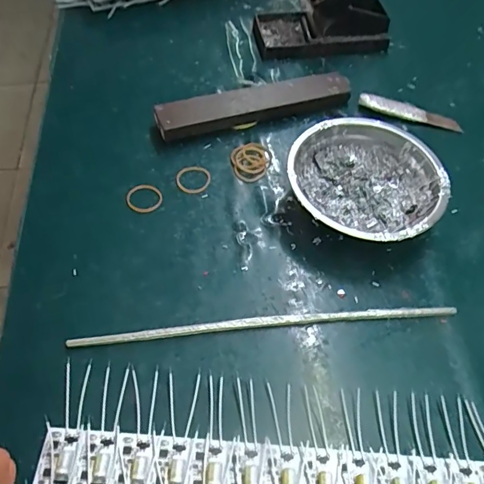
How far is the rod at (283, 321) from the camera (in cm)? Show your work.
Edges: (65, 341), (453, 307)
Actual size ≈ 28.4 cm
Size in the image = √((453 - 65)² + (341 - 307)²) = 389 px
Focal length ≈ 440 px
Distance = focal length · actual size / size in the image = 440 · 28.4 / 389 = 32.1 cm
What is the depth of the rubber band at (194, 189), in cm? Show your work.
Edges: (175, 179), (211, 179)
Actual size ≈ 3.2 cm
Size in the image = 211 - 175 = 36 px
Distance = focal length · actual size / size in the image = 440 · 3.2 / 36 = 39.1 cm
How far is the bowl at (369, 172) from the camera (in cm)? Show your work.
Edges: (289, 179), (450, 179)
Actual size ≈ 13.6 cm
Size in the image = 450 - 289 = 161 px
Distance = focal length · actual size / size in the image = 440 · 13.6 / 161 = 37.2 cm
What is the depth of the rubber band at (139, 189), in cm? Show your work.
Edges: (125, 198), (162, 198)
Actual size ≈ 3.2 cm
Size in the image = 162 - 125 = 37 px
Distance = focal length · actual size / size in the image = 440 · 3.2 / 37 = 38.1 cm
